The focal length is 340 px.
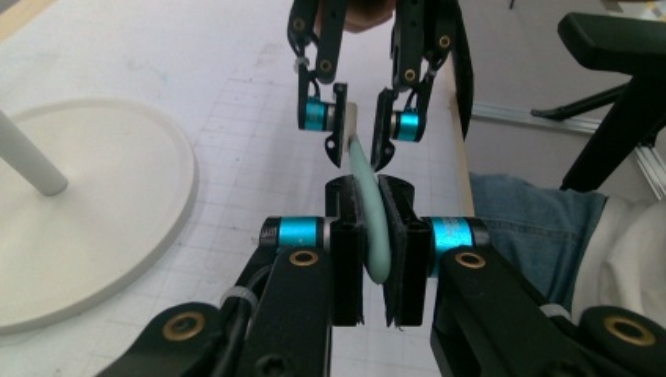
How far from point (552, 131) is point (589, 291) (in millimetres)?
1154

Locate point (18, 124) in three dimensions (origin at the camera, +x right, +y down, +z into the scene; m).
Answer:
(-0.276, -0.055, 0.296)

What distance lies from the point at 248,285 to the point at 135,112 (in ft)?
1.009

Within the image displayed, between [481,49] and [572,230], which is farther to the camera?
[481,49]

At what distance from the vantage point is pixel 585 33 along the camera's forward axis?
352mm

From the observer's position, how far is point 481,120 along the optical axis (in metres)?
1.274

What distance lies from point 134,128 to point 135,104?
0.031 m

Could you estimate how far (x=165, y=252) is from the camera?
0.248 metres

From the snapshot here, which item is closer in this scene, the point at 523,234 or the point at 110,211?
the point at 110,211

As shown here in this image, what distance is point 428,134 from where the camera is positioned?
33.7 centimetres

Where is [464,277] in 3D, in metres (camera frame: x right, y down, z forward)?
(0.025, 0.017, 0.066)

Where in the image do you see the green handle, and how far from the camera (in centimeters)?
(366, 206), 9.5 centimeters

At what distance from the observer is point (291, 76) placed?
14.81 inches

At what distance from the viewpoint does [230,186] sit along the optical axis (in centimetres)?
28.5

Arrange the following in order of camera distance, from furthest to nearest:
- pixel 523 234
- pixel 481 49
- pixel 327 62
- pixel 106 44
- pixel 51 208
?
pixel 481 49 > pixel 106 44 > pixel 523 234 > pixel 51 208 > pixel 327 62

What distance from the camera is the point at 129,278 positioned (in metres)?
0.229

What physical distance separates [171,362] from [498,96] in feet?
4.991

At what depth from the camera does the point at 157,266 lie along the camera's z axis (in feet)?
0.792
